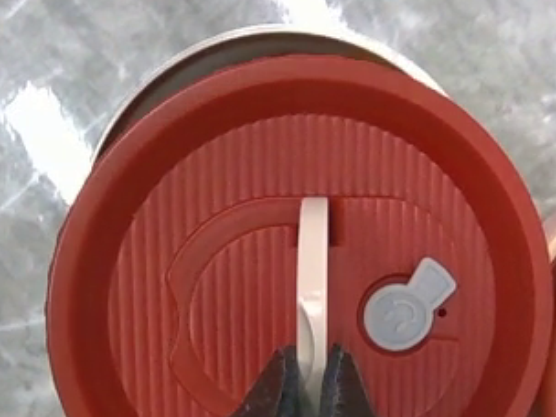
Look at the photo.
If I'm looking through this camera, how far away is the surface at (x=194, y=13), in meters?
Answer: About 0.251 meters from the camera.
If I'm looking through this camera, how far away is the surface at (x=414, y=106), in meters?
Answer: About 0.155 meters from the camera.
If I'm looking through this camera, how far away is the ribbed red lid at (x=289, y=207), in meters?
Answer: About 0.163 meters from the camera.
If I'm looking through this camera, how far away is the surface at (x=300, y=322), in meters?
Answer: About 0.134 meters from the camera.
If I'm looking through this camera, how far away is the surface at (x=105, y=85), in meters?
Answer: About 0.254 meters from the camera.
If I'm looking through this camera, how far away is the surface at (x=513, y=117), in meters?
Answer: About 0.238 meters from the camera.
